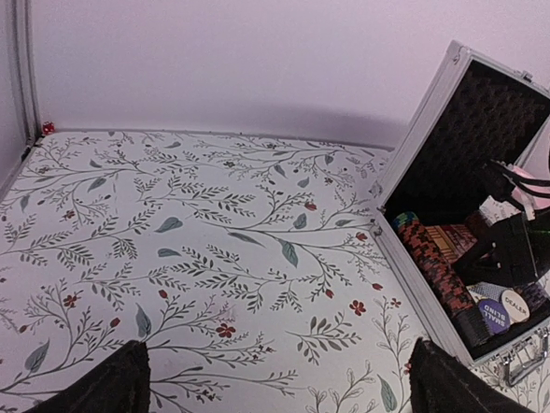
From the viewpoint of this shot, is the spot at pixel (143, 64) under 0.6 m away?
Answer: yes
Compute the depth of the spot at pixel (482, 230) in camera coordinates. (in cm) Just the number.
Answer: 37.2
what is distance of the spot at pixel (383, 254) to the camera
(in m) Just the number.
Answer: 0.354
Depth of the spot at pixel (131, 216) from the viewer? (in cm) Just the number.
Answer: 32.2
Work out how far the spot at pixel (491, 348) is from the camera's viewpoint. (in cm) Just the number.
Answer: 22.9
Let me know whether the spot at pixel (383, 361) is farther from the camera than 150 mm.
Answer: yes
